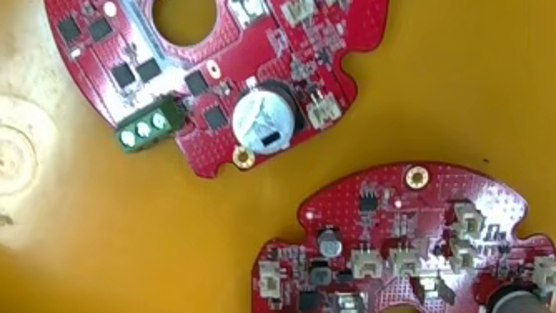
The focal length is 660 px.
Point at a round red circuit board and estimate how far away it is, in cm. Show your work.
Position in the image: (440, 242)
Endpoints: (252, 293), (555, 293)
Size in the image = 555 − 252 = 303 px
Actual size ≈ 9.2 cm
Distance = focal length × actual size ÷ size in the image = 660 × 9.2 ÷ 303 = 20.0 cm
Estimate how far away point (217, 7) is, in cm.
17.7
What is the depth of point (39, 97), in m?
0.188
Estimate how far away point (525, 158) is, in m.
0.196
